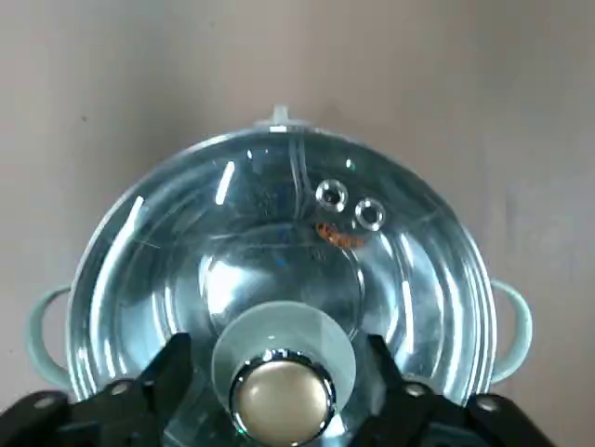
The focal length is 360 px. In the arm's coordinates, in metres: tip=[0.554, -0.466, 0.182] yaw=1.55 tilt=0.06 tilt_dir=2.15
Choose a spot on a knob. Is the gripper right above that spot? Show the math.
Knob: at (284, 400)
Spot straight below the gripper: (280, 345)
Error right in the image ≈ 0.001 m
Error up in the image ≈ -0.019 m
Image right, in the arm's axes = (cos(yaw), sin(yaw)) = (cos(1.55), sin(1.55)) = (0.021, 1.000)
Image up, in the arm's axes = (-sin(yaw), cos(yaw)) = (-1.000, 0.021)
Move = error right · image right + error up · image up = 0.001 · (0.021, 1.000) + (-0.019) · (-1.000, 0.021) = (0.019, 0.001) m
New position = tip + move = (0.554, -0.466) + (0.019, 0.001) = (0.573, -0.465) m
Distance to move = √(0.019² + 0.001²) = 0.019 m
Lined up (within 0.02 m)? 0.019 < 0.02, so yes
